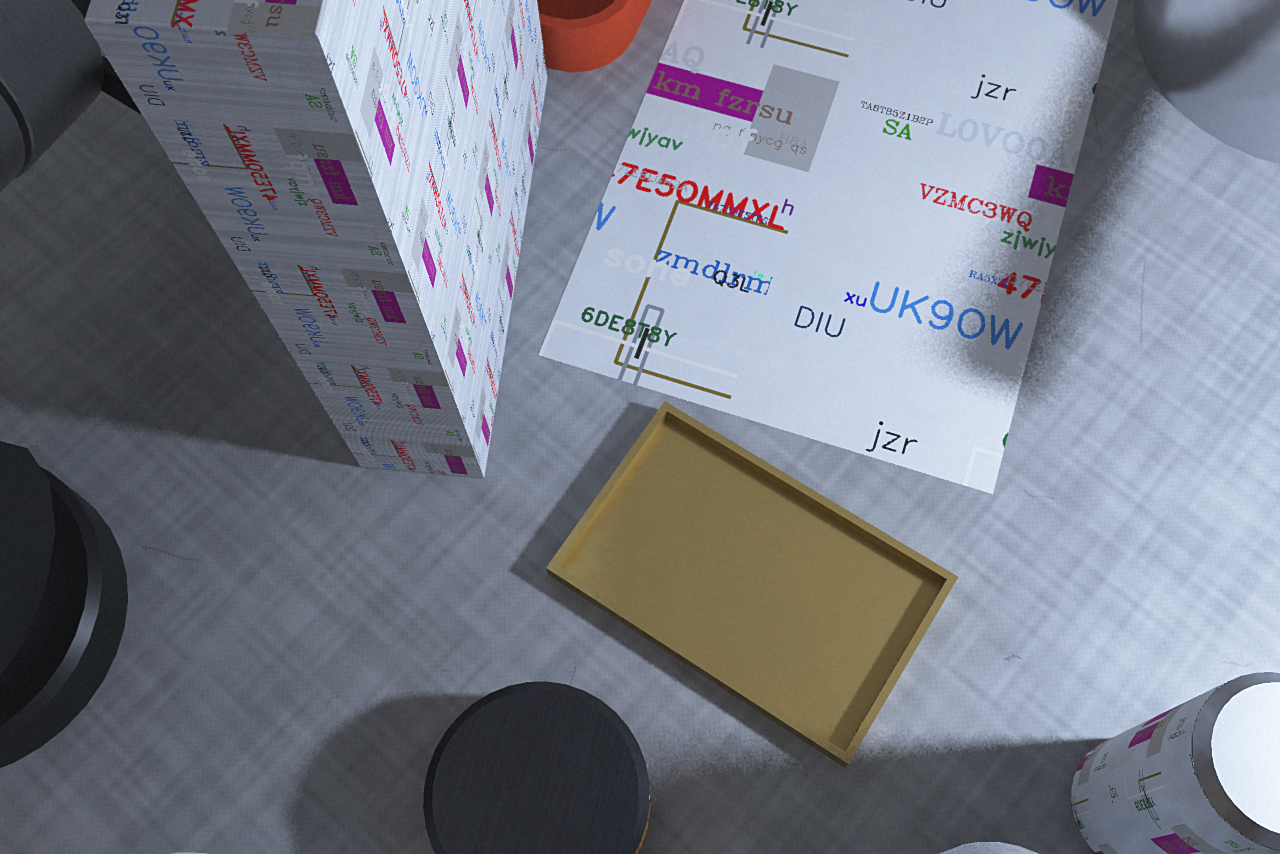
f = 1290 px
From the camera, how far is the tray seen at (754,581) in centimetres? Leave out the unit. -> 54.1
Tell me how far it is between the tray seen at (754,581) and the spot at pixel (639,552). I need it in centimetres. Leave out the unit. -> 5.0
How far is the box seen at (358,190) from where the picture was taken in centimetres? Leave out the unit. -> 35.2
Tell me if the spot at pixel (313,200) is farther away than the spot at pixel (98,458). -> no
Hey, which is nearer the camera, the spot at pixel (639,552) or the spot at pixel (1135,736)? -> spot at pixel (1135,736)
distance camera the spot at pixel (685,504)
I need it in centimetres. Leave out the unit. -> 55.4
